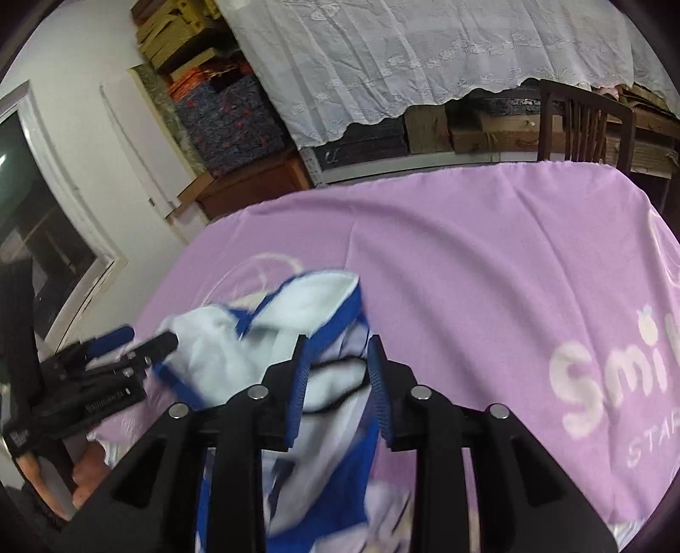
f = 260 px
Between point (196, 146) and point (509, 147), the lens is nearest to point (509, 147).
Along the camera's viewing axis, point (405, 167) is 37.2 in out.
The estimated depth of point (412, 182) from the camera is 13.1 in.
